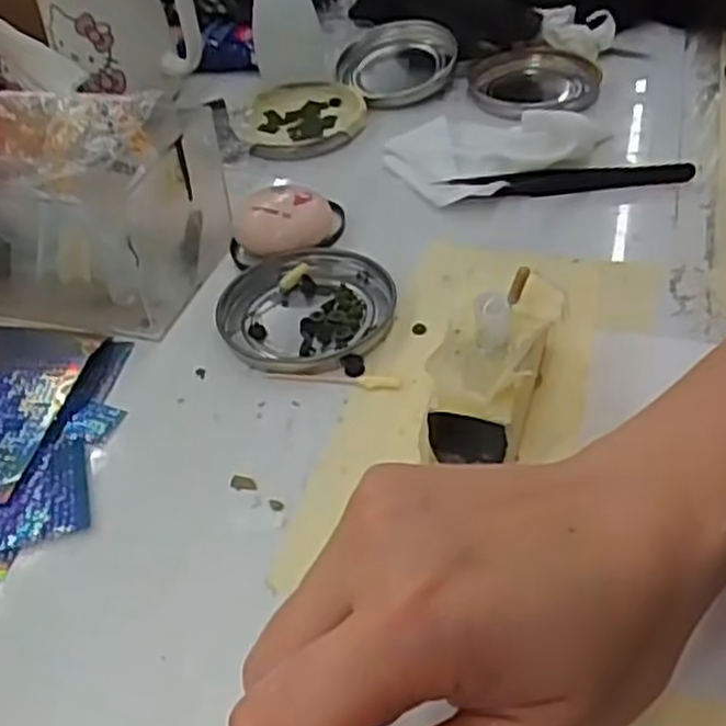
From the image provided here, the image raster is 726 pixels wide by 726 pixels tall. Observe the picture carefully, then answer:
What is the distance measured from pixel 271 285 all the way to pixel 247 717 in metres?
0.253

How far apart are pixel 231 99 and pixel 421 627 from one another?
17.49 inches

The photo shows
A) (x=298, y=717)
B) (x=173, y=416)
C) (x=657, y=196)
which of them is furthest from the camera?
(x=657, y=196)

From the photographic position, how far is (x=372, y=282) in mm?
393

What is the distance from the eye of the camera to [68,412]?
0.347m

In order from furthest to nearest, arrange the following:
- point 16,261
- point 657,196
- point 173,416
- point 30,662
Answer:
point 657,196 → point 16,261 → point 173,416 → point 30,662

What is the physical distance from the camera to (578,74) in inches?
21.05

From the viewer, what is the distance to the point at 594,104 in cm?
49.5

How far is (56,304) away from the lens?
38.5 centimetres

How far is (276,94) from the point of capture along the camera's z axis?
1.779 feet

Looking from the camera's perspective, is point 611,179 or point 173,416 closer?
point 173,416

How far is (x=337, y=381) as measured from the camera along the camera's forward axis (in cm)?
34.5

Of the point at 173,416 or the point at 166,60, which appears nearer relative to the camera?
the point at 173,416

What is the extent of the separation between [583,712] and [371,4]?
0.505 meters

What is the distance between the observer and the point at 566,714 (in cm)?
17.2

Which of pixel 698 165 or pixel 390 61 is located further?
pixel 390 61

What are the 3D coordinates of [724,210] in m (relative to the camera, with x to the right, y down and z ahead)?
(0.174, -0.073, 0.404)

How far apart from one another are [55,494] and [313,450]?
0.099 metres

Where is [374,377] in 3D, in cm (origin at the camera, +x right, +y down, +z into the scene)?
(0.5, 0.6, 34.2)

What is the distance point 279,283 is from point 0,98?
0.552 feet

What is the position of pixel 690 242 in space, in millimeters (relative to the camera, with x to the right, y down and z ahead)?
(156, -57, 398)

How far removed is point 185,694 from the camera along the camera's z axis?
0.250 meters

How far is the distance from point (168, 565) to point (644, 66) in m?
0.436
